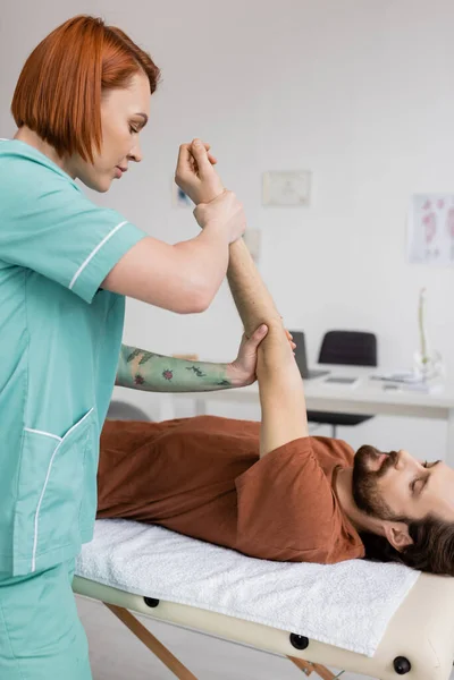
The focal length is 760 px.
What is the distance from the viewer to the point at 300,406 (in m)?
1.62

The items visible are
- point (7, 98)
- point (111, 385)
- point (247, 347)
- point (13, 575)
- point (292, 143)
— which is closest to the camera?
point (13, 575)

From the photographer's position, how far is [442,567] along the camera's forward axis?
149cm

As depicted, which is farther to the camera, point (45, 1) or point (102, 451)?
point (45, 1)

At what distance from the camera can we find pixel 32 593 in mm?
1123

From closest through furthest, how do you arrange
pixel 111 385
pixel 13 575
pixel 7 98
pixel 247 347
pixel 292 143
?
pixel 13 575
pixel 111 385
pixel 247 347
pixel 292 143
pixel 7 98

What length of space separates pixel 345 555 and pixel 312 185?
3379mm

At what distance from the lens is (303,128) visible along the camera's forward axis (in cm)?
462

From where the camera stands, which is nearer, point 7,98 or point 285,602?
point 285,602

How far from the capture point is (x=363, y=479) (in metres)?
1.66

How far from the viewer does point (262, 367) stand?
5.32 feet

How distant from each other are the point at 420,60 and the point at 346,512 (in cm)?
341

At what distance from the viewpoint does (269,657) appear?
7.18 feet

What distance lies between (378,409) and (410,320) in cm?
172

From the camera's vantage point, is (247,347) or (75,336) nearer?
(75,336)

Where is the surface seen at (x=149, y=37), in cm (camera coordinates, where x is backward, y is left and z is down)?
(-505, 52, -202)

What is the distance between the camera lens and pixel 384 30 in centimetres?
438

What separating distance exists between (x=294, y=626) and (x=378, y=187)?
11.6ft

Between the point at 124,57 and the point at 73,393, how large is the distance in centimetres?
50

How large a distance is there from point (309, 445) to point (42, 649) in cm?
66

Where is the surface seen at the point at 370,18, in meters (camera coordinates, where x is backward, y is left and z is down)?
(-4.40, -0.84, -1.87)

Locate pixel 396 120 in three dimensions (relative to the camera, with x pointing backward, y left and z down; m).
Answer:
(-4.40, -0.99, -1.28)

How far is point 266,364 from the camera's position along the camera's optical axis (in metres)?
1.62
